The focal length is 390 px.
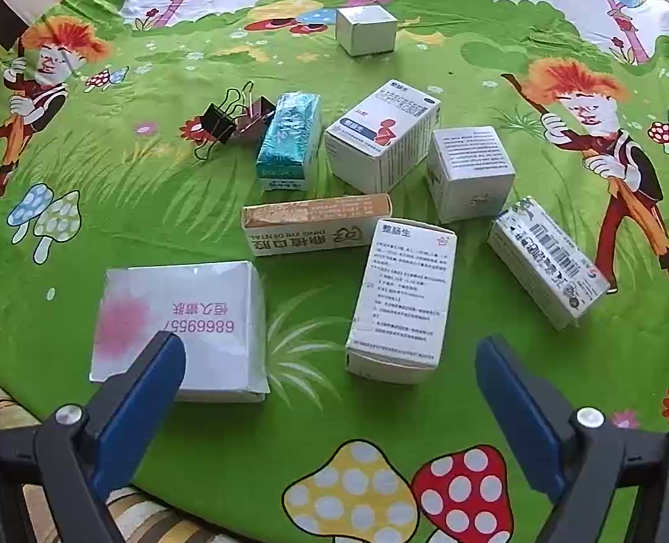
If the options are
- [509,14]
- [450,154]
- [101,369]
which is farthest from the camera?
[509,14]

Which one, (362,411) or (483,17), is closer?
(362,411)

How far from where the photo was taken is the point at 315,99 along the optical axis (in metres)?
0.25

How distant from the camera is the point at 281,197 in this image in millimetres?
244

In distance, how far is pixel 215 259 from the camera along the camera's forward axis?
0.23 meters

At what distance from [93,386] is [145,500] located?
0.07 m

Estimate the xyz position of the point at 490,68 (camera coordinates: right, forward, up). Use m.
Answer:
(0.144, 0.297, 0.181)

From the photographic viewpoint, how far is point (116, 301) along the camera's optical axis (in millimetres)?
183

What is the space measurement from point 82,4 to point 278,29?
309 mm

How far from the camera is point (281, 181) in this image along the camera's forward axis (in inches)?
9.37

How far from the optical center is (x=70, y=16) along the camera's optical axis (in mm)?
342

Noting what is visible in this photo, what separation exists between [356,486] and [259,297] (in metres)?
0.11

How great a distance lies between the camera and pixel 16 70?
0.995 ft

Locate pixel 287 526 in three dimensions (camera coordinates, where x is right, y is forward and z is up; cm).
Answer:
(-2.2, 16.1, -12.8)

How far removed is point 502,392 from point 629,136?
0.31 metres

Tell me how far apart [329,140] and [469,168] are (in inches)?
3.26

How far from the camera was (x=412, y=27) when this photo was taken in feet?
1.09

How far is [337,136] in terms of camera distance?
21.4 centimetres

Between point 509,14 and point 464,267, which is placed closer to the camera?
point 464,267

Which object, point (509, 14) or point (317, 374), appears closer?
point (317, 374)

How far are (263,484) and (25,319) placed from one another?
0.670 feet

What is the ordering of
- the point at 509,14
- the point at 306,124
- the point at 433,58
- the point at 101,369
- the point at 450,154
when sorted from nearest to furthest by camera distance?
the point at 101,369
the point at 450,154
the point at 306,124
the point at 433,58
the point at 509,14

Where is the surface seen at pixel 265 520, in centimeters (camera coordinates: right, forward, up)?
(-3.3, 16.3, -12.6)
